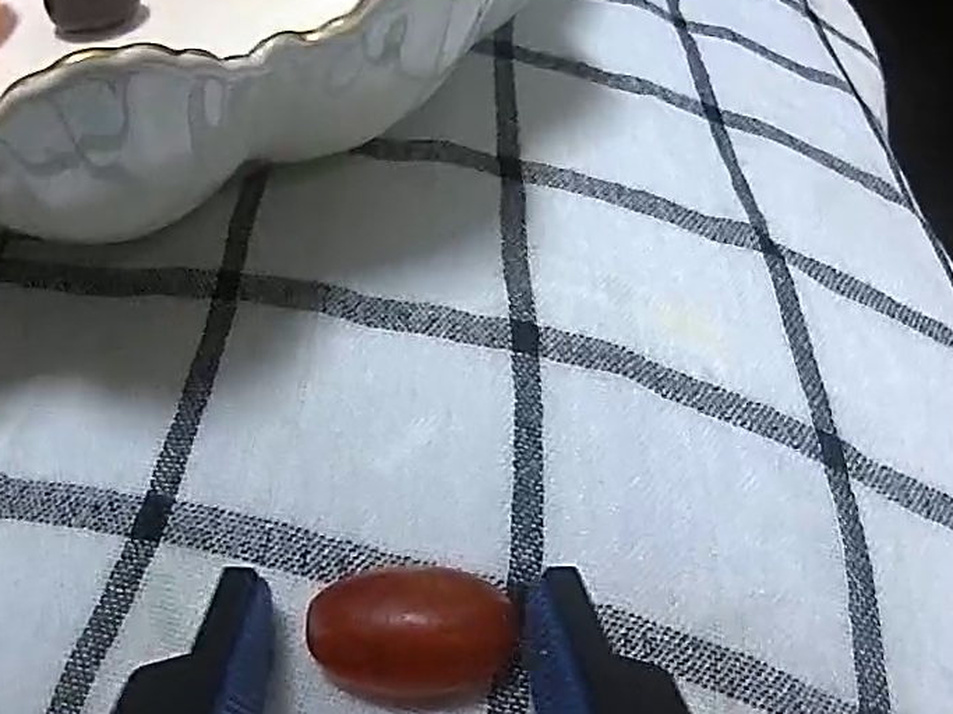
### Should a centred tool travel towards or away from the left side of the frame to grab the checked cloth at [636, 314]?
away from

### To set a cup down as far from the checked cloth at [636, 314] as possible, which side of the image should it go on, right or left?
left

